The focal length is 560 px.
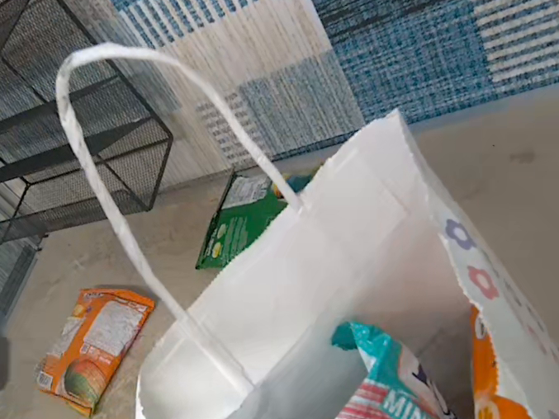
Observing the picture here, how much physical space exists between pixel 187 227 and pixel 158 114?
0.154m

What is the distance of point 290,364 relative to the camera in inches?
11.49

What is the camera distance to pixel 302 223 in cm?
27.9

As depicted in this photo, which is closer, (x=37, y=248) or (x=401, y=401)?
(x=401, y=401)

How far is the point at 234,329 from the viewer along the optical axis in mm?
276

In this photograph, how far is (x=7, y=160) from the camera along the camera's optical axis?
2.572 ft

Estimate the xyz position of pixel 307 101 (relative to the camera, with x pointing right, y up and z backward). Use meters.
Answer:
(0.028, 0.124, -0.721)

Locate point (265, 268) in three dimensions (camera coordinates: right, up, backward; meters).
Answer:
(-0.009, -0.028, -0.277)

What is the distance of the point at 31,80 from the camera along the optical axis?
0.733 meters

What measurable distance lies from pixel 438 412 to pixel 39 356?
62.6 cm

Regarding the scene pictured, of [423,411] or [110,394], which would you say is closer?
[423,411]

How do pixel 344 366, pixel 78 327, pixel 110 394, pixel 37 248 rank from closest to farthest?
pixel 344 366
pixel 110 394
pixel 78 327
pixel 37 248

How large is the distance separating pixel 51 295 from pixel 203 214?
28.3 cm

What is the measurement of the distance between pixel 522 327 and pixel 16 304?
829 mm

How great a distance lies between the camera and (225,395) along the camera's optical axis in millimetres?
273

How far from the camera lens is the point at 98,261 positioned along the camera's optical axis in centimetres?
81.4

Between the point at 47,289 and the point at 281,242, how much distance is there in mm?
675

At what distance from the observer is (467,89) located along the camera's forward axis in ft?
2.220

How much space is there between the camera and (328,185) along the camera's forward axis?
27.9 centimetres

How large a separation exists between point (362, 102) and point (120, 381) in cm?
42.8

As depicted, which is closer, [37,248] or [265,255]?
[265,255]

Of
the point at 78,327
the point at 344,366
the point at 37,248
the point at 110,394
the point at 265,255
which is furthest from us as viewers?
the point at 37,248

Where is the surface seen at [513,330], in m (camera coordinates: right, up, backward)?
(0.077, -0.039, -0.204)
